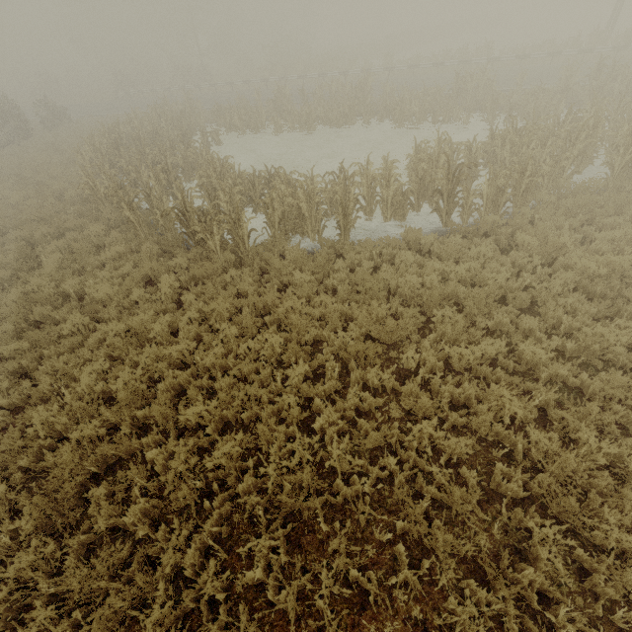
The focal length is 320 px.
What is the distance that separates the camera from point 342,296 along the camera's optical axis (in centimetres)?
725

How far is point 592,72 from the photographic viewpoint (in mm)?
15766

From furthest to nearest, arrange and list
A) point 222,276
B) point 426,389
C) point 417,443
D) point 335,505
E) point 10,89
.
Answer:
point 10,89, point 222,276, point 426,389, point 417,443, point 335,505

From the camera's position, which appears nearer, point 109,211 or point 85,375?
point 85,375

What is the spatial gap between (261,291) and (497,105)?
1675 cm

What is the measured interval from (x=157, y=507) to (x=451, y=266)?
715 centimetres

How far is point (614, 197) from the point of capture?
8648 mm

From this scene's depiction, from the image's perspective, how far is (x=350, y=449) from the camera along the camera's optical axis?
4.79 meters

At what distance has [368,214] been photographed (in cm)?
1034

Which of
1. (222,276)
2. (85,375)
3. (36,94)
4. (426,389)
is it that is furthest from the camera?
(36,94)

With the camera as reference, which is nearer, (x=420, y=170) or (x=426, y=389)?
(x=426, y=389)

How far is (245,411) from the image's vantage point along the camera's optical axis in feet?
17.7

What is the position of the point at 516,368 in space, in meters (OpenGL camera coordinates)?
(3.57, -0.94, -5.61)

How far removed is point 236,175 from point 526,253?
9450 mm

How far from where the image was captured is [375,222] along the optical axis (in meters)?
10.6

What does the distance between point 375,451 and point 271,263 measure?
5.61 metres

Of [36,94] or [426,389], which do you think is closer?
[426,389]

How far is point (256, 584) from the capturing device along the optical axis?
391cm

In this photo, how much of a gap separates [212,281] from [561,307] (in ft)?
25.4

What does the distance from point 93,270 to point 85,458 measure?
6.86m
